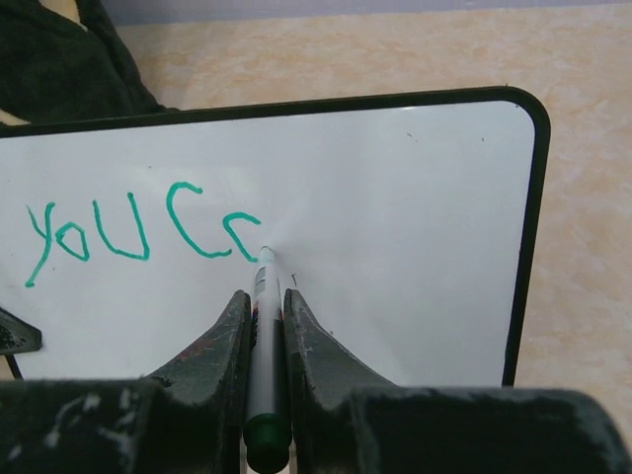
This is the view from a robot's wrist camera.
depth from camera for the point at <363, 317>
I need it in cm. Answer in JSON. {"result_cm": 21.8}
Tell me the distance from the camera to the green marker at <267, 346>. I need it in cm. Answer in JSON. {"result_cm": 11.1}
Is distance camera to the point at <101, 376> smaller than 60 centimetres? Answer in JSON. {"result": true}
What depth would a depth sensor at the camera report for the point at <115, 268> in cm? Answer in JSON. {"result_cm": 22.2}
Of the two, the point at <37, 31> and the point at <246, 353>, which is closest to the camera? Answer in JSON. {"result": "point at <246, 353>"}
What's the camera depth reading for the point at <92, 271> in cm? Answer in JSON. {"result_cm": 22.4}
